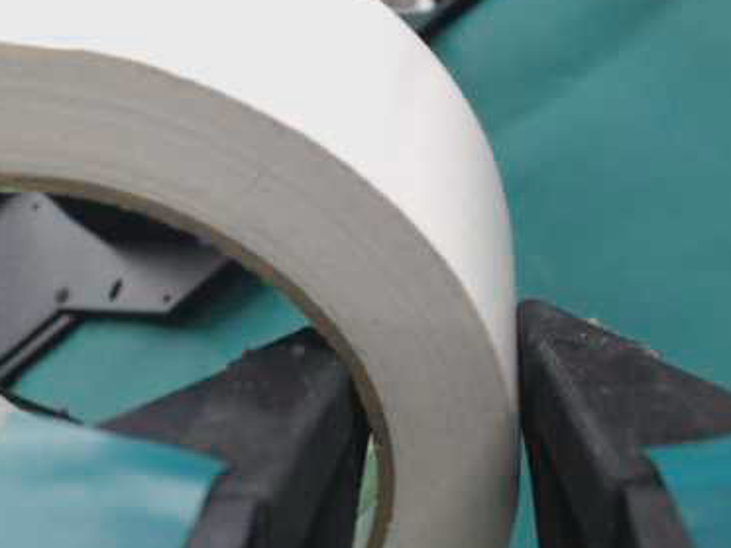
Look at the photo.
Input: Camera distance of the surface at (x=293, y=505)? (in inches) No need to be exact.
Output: I'd estimate 4 in.
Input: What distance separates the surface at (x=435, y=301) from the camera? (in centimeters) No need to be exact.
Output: Close to 12 cm.
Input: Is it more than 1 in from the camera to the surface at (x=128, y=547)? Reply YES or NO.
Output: YES
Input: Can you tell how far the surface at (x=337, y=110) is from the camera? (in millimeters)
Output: Around 118 mm.
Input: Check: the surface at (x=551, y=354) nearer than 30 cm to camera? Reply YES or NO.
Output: YES
